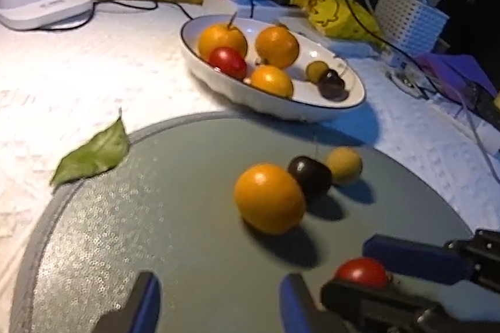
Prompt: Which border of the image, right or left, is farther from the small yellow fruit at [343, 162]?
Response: Left

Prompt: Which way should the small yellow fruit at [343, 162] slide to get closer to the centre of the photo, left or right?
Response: Left

